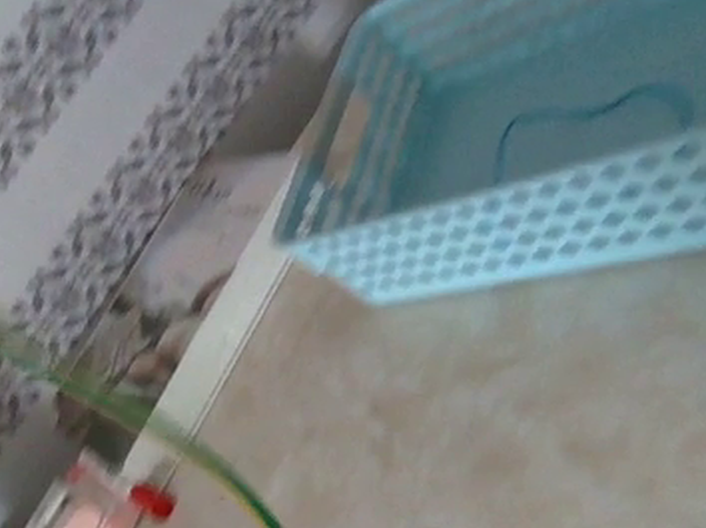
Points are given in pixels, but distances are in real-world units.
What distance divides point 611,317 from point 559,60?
0.207 meters

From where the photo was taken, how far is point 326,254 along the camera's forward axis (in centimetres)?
45.2

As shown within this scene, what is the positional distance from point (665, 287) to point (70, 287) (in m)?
0.508

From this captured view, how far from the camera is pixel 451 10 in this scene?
0.536m

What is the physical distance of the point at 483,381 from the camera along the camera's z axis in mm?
413

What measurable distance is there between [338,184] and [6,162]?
31.2 cm

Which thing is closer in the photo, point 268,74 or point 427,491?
point 427,491

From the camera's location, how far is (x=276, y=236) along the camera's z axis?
0.464m

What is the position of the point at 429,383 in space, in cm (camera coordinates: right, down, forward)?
(4.2, 6.6, 43.6)

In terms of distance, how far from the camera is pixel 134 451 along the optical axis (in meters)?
0.527

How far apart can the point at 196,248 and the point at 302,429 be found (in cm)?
20.9

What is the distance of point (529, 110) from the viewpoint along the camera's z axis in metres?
0.511

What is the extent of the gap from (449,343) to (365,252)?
0.228 feet

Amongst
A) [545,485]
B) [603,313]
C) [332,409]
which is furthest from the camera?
[332,409]

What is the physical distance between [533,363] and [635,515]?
95mm

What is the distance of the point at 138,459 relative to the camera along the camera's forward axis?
529 mm

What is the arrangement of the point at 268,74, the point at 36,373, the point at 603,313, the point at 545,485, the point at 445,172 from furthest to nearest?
1. the point at 268,74
2. the point at 36,373
3. the point at 445,172
4. the point at 603,313
5. the point at 545,485

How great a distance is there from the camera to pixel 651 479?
1.070 ft

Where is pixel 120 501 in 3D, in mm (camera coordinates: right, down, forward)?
(-170, 174, 559)

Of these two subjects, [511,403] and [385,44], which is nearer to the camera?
[511,403]

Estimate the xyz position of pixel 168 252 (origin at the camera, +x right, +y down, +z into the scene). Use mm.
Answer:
(-159, -10, 666)

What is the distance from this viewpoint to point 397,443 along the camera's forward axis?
1.399 feet
